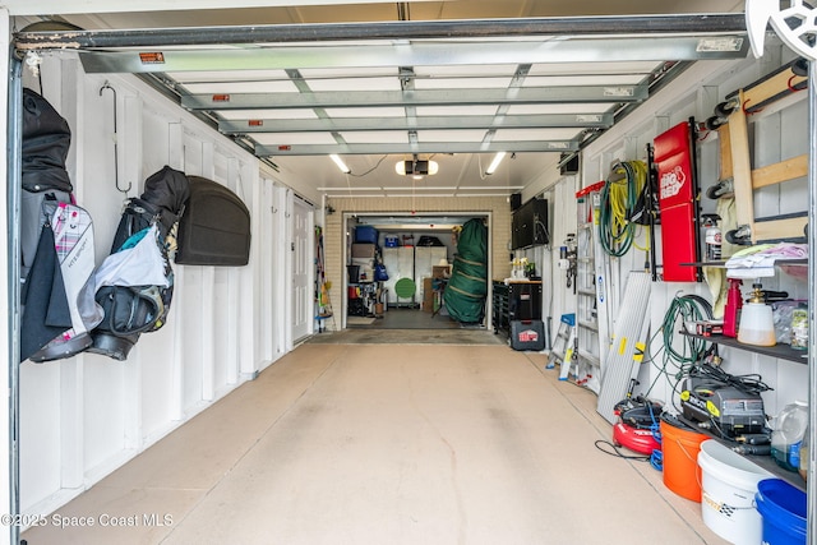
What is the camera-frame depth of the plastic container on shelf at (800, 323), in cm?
159.8
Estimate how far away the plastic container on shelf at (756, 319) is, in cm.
174.7
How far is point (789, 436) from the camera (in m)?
1.646
